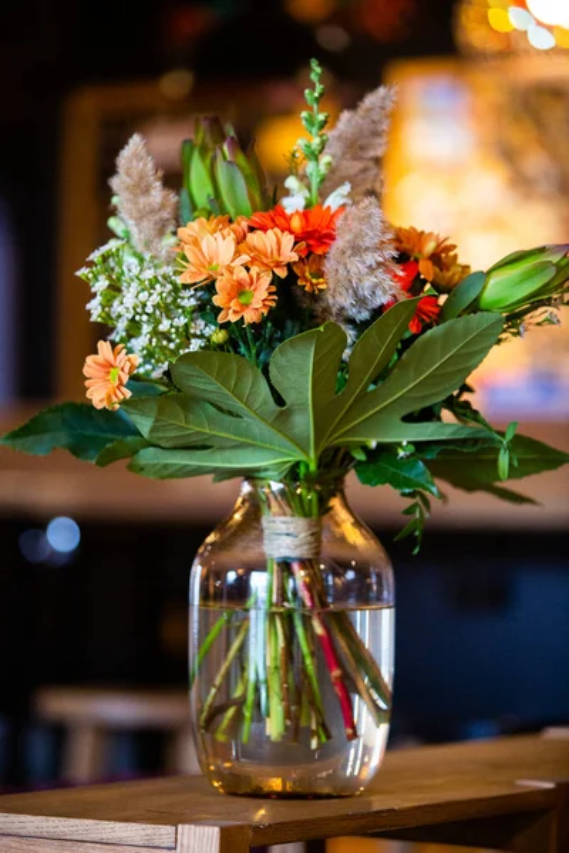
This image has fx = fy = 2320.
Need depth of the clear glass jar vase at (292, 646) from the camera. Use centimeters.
Approx. 185.4 cm.
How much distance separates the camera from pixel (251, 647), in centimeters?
Approx. 185.8 cm.
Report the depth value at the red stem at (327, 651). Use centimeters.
Approx. 186.1 cm.
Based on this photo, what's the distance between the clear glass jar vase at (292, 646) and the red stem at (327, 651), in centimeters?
Approx. 3.0 cm.
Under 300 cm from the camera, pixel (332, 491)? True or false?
True.
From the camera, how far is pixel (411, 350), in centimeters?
Approx. 180.6 cm.
